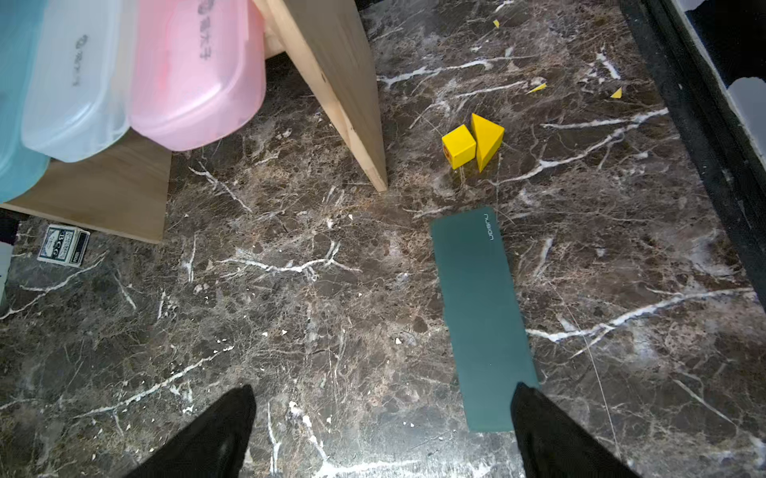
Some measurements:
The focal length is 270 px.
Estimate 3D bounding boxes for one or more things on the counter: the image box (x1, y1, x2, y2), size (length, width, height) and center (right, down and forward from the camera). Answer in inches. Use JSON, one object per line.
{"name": "yellow triangular block", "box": [471, 114, 504, 172], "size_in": [2.2, 1.2, 1.2], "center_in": [4.8, -4.0, 12.3]}
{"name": "yellow cube block", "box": [442, 125, 477, 169], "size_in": [1.3, 1.2, 1.2], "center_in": [3.5, -3.8, 12.7]}

